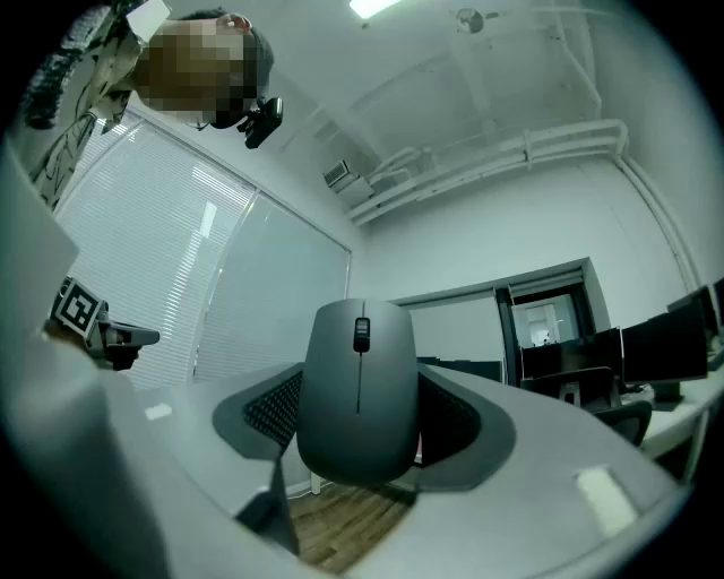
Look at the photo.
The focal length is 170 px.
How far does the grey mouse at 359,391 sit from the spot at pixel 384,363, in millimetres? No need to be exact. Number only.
21

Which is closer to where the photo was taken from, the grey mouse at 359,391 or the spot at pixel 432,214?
grey mouse at 359,391

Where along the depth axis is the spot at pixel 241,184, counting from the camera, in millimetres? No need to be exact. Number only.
1059

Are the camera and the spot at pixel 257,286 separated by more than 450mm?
yes

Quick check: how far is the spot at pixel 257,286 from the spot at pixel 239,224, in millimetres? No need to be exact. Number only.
469

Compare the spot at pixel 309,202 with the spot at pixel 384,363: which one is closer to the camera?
spot at pixel 384,363

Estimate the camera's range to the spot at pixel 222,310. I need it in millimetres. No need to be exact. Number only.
877

